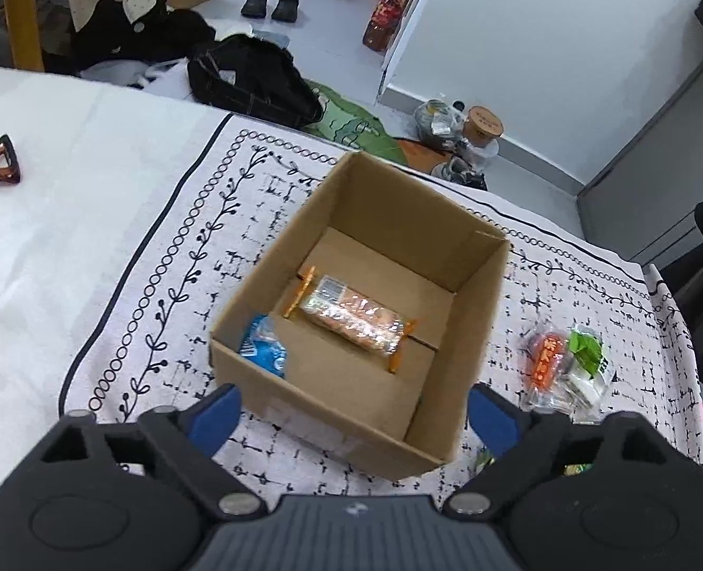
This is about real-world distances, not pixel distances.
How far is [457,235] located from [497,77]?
113.8cm

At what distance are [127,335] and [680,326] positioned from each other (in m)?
0.669

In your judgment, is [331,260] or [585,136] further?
[585,136]

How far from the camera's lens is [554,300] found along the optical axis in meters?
0.417

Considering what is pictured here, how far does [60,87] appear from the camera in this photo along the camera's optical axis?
0.364 m

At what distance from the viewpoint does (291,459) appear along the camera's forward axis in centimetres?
25.9

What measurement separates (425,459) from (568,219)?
4.728ft

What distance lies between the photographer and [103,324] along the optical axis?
0.265 metres

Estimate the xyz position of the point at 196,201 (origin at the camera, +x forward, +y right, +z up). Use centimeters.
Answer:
(34.8, -14.8, 8.1)

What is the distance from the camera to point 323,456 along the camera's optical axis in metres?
0.268

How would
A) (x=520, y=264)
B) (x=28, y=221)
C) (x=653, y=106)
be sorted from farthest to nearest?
(x=653, y=106), (x=520, y=264), (x=28, y=221)

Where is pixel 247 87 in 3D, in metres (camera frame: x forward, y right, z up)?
(0.856, -0.257, 0.489)

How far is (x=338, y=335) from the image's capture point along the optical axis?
0.318m

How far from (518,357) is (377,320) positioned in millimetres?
166

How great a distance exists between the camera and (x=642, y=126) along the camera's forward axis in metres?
1.076

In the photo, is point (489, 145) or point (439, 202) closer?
point (439, 202)

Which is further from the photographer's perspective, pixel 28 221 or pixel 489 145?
pixel 489 145

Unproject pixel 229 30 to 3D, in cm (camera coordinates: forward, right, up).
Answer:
(123.0, -47.3, 98.6)

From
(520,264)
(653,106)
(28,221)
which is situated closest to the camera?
(28,221)

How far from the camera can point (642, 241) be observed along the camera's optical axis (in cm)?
102.9

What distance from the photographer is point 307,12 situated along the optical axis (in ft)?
5.097

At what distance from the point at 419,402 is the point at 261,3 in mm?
1771

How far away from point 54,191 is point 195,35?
3.491ft
